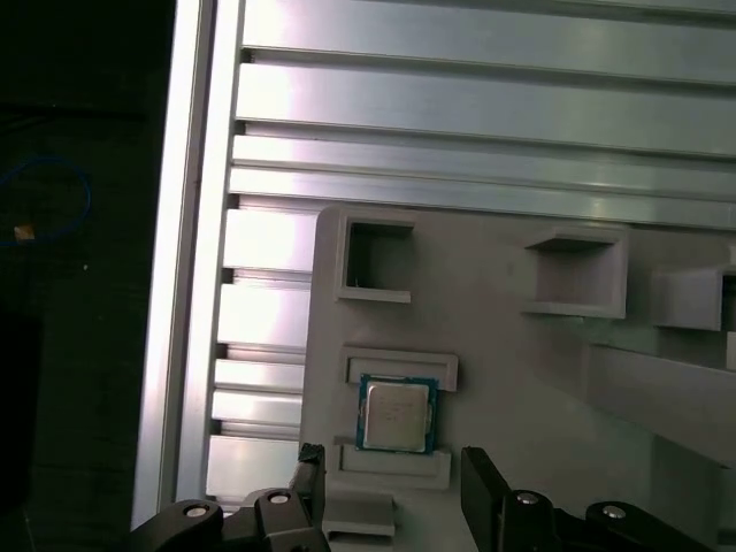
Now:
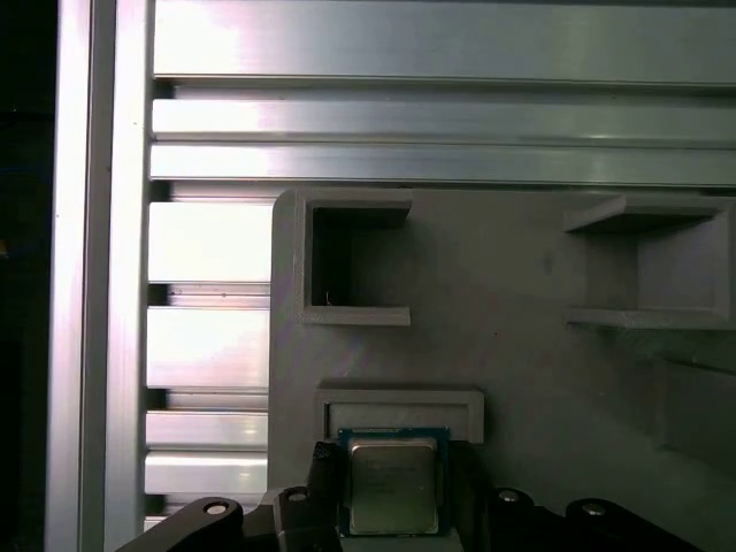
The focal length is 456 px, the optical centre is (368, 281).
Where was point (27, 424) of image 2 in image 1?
[42, 400]
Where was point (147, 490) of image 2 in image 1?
[214, 416]
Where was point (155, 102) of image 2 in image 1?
[236, 137]
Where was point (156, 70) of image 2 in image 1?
[238, 114]
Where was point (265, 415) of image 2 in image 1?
[302, 367]
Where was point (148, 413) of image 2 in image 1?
[217, 361]
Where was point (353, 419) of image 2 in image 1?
[366, 369]
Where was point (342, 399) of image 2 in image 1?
[359, 355]
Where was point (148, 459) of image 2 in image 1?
[215, 394]
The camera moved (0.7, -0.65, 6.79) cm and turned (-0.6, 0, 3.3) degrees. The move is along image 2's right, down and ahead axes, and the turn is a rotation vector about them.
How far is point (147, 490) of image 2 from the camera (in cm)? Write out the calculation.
In image 1: (214, 416)
Lens distortion: small
Corrected for the turn = (214, 416) rotated by (0.6, 0, -3.3) degrees = (222, 419)
Parallax in x = 222 - 147 = 75 px
Pixels from centre = 222 - 368 = -146 px
Depth = (focal length × move right - pixels from centre × move ahead) / parallax = (456 × 0.7 - (-146) × 6.79) / 75 = (319.2 - (-991.34)) / 75 = 1310.54 / 75 = 17.5 cm
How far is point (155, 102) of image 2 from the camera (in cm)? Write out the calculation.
In image 1: (236, 137)
Lens distortion: small
Corrected for the turn = (236, 137) rotated by (0.6, 0, -3.3) degrees = (227, 140)
Parallax in x = 227 - 155 = 72 px
Pixels from centre = 227 - 368 = -141 px
Depth = (focal length × move right - pixels from centre × move ahead) / parallax = (456 × 0.7 - (-141) × 6.79) / 72 = (319.2 - (-957.39)) / 72 = 1276.59 / 72 = 17.7 cm
